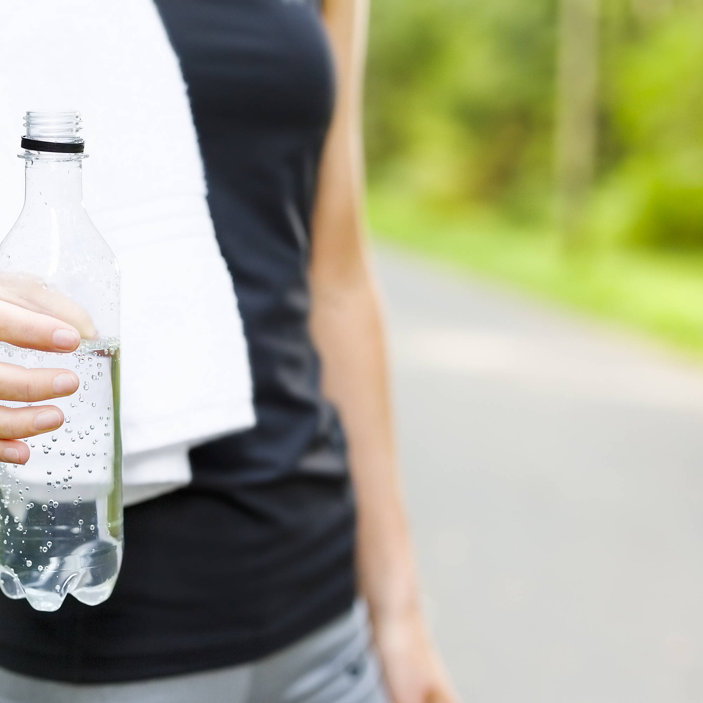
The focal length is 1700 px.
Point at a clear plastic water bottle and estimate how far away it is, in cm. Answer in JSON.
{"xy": [89, 445], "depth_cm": 85.0}
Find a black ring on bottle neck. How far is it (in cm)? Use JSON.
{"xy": [52, 146], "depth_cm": 76.9}
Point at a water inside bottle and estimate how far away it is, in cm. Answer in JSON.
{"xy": [63, 487], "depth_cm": 85.1}
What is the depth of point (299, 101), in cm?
95.1
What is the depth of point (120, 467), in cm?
85.1
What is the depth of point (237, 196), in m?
0.941
